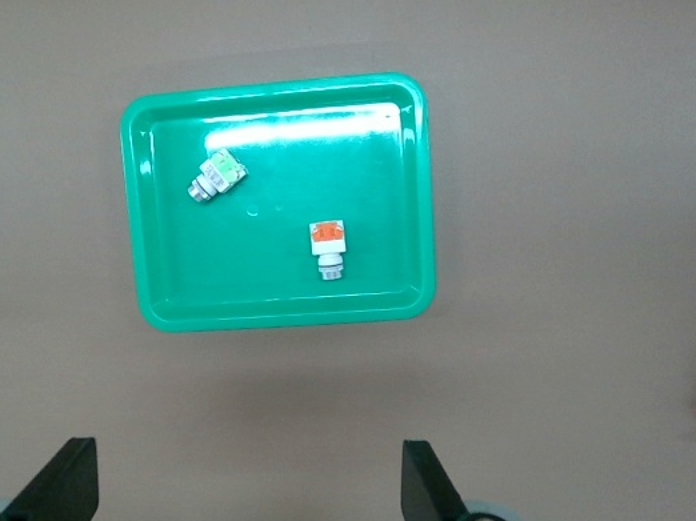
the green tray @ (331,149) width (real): 0.33 m.
